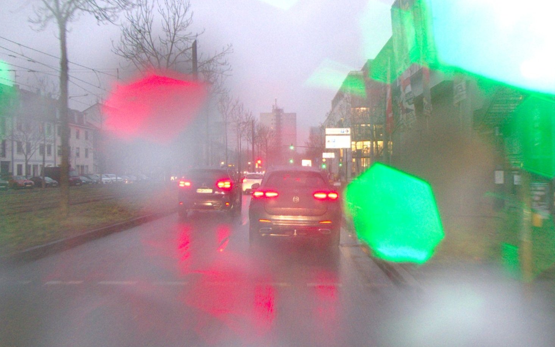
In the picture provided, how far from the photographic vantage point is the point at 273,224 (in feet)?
37.8

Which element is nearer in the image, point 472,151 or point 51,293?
point 51,293

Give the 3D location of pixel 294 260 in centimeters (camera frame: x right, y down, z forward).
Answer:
(33, 154, 1141)

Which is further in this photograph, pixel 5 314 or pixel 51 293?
pixel 51 293

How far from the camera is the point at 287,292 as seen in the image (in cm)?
1136

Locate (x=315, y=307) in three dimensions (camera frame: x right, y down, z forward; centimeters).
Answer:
(71, 235, 1129)

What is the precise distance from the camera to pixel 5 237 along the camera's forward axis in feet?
42.4

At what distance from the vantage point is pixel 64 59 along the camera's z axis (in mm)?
15862

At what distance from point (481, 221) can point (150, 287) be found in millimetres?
10291

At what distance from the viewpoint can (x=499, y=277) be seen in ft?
27.7

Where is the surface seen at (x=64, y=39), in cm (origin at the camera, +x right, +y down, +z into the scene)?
(-546, -328, 1590)

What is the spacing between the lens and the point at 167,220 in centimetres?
1936

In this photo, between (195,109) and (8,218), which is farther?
(195,109)

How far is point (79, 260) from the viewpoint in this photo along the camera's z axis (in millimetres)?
10429

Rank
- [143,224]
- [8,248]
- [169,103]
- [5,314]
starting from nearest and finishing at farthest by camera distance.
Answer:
[5,314] → [8,248] → [143,224] → [169,103]

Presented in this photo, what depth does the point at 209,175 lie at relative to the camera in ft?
63.6

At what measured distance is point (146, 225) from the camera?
17.5m

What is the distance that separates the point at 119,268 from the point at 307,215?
359cm

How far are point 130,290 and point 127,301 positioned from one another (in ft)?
2.37

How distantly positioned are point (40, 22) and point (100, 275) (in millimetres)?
10375

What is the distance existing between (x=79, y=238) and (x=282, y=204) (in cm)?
452

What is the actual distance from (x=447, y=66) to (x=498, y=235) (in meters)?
38.7

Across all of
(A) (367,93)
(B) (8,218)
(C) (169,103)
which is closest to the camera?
(B) (8,218)
